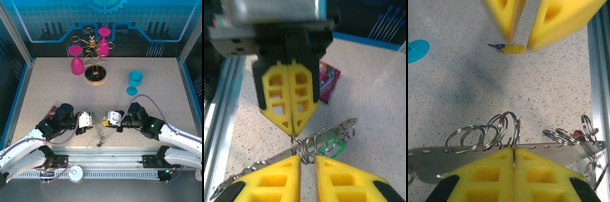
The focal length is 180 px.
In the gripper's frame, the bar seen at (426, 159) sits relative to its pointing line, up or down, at 0.6 centimeters down.
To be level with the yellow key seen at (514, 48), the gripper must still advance 28.6 centimeters.
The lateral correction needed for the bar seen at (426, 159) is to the left.
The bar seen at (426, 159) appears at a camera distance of 10.0 centimeters.
